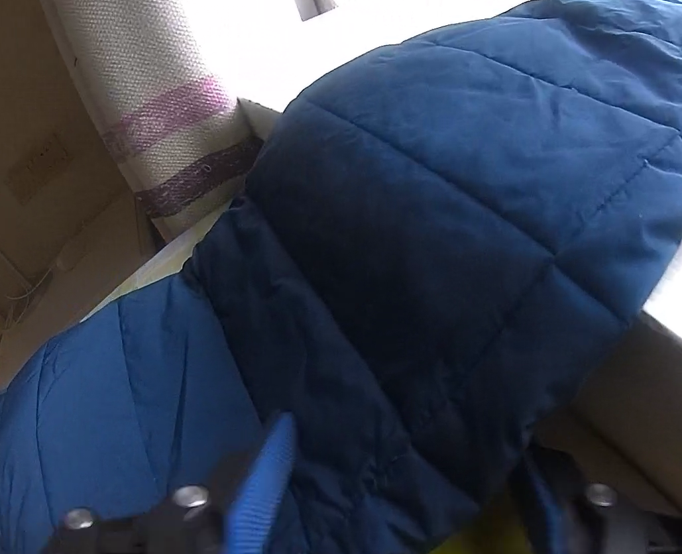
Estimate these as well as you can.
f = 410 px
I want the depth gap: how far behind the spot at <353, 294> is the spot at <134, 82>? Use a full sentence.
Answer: From the camera, the spot at <134, 82> is more distant than the spot at <353, 294> by 11 centimeters.
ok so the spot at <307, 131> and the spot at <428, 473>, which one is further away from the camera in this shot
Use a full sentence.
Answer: From the camera's viewpoint, the farther of the spot at <307, 131> and the spot at <428, 473> is the spot at <307, 131>.
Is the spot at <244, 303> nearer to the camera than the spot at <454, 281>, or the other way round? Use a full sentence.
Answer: The spot at <454, 281> and the spot at <244, 303> differ in depth, and the closer of them is the spot at <454, 281>.
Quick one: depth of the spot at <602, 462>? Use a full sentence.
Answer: Seen from the camera, the spot at <602, 462> lies at a depth of 10 centimeters.
